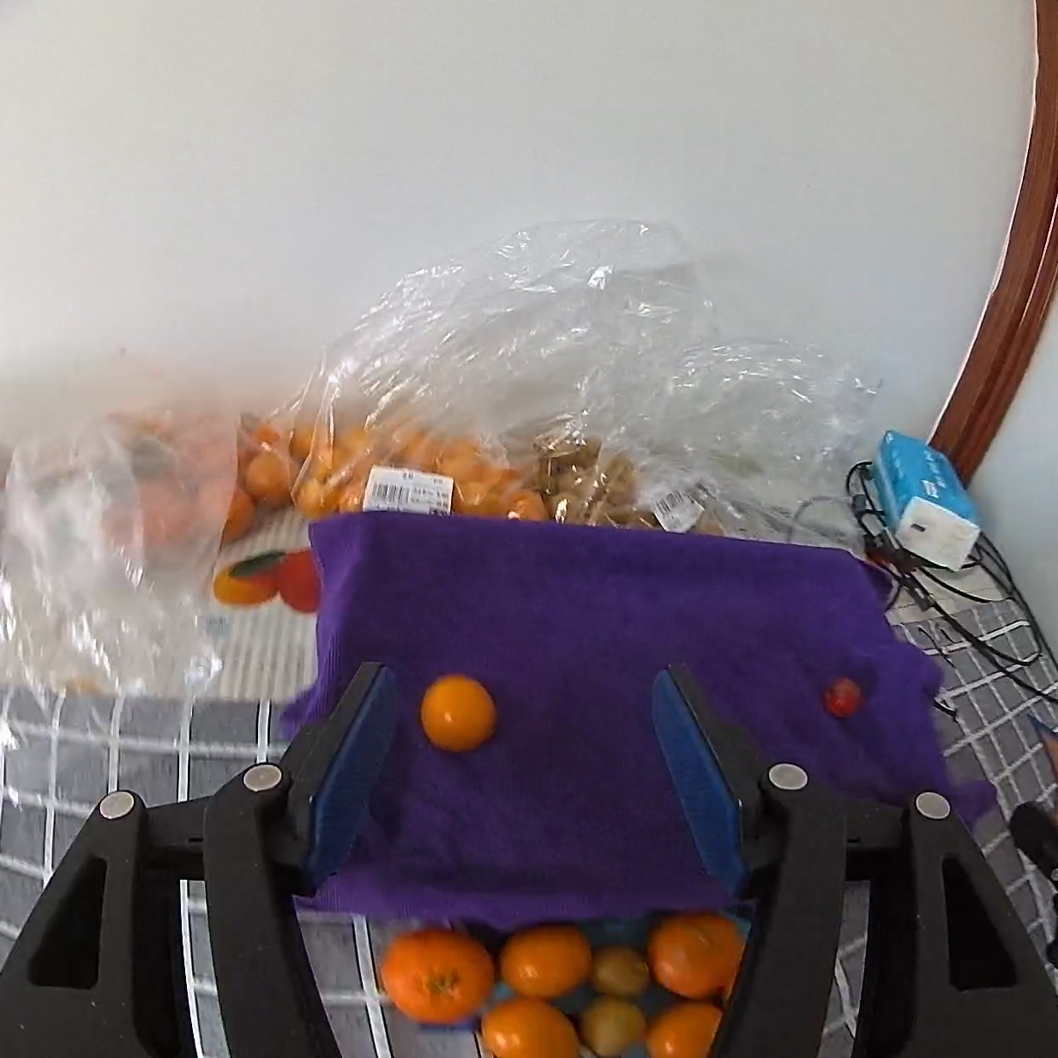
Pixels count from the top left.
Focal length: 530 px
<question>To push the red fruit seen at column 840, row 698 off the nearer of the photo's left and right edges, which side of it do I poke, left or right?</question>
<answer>left</answer>
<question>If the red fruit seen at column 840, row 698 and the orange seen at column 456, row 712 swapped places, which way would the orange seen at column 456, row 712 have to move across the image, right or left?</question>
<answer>right</answer>
